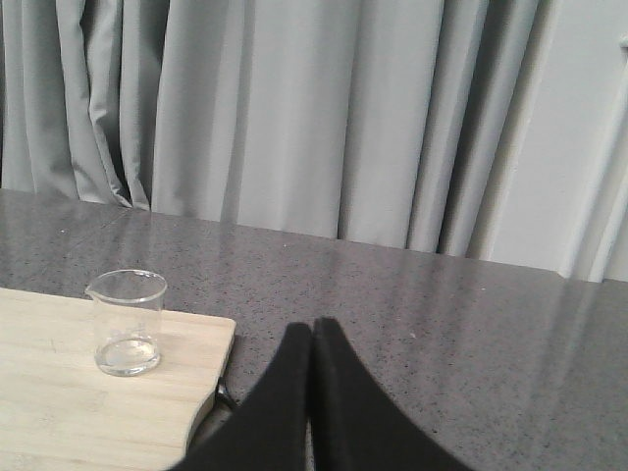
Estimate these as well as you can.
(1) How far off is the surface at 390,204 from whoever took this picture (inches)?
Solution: 29.9
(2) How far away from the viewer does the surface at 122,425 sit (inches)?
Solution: 11.6
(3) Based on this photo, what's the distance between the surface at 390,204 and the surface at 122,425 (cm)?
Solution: 54.1
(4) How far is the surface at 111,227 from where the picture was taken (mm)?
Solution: 666
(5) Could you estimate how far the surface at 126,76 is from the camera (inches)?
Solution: 26.9
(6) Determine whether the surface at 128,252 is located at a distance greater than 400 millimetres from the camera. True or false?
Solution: true
